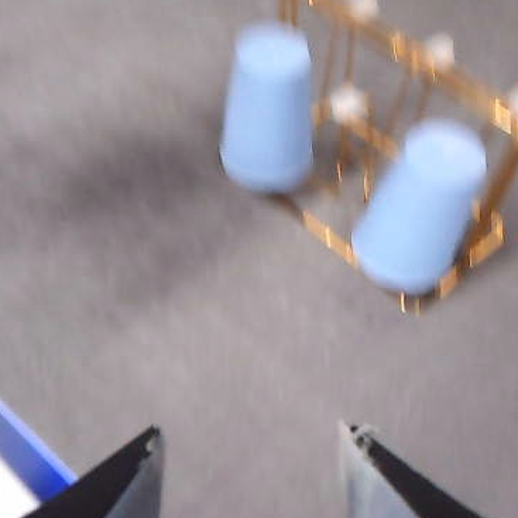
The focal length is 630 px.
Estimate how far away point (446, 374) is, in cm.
50.9
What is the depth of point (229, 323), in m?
0.531
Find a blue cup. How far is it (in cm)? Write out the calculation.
Position in the image: (266, 146)
Endpoints: (226, 107), (309, 107)
Size in pixels = 309 - 226 = 83 px
True size ≈ 6.6 cm
Distance = focal length · true size / size in pixels = 630 · 6.6 / 83 = 50.1 cm
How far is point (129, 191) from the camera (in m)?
0.599
